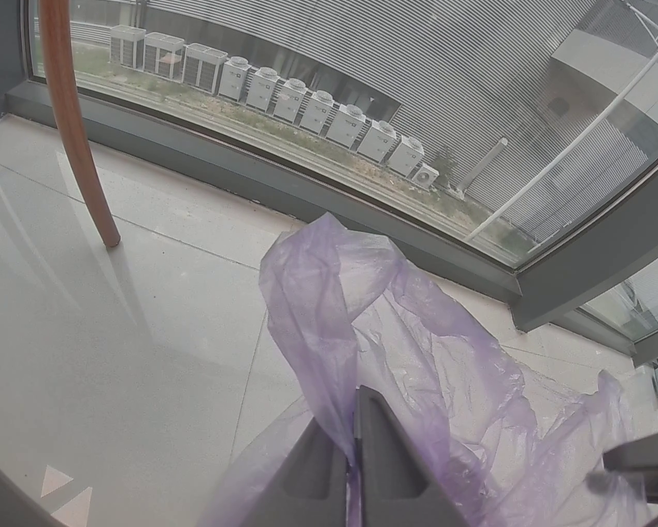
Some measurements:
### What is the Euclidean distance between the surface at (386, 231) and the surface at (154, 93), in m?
Somewhere around 0.559 m.

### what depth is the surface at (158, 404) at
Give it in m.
The camera is 0.279 m from the surface at (158, 404).

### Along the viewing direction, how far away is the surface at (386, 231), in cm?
About 54.8 cm from the camera.

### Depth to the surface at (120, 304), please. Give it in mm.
Around 317 mm.

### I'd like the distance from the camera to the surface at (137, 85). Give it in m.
Somewhere near 0.413 m.

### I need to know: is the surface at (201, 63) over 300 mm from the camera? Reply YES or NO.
YES

